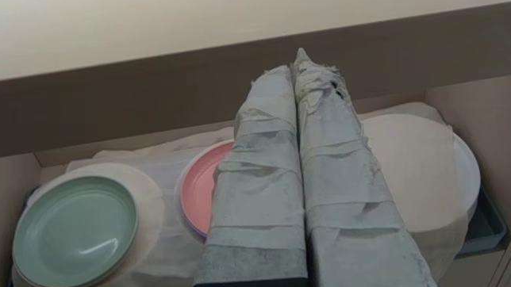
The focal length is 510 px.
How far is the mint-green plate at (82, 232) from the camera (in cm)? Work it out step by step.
True size: about 19.0 cm
Edge pixels: (16, 231), (135, 234)
Size in the image = sqrt((135 - 16)^2 + (234 - 231)^2) = 119 px
Distance = focal length * true size / size in the image = 510 * 19.0 / 119 = 81.4 cm
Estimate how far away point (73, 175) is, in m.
0.866
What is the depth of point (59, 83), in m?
0.437
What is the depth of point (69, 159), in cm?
99.0
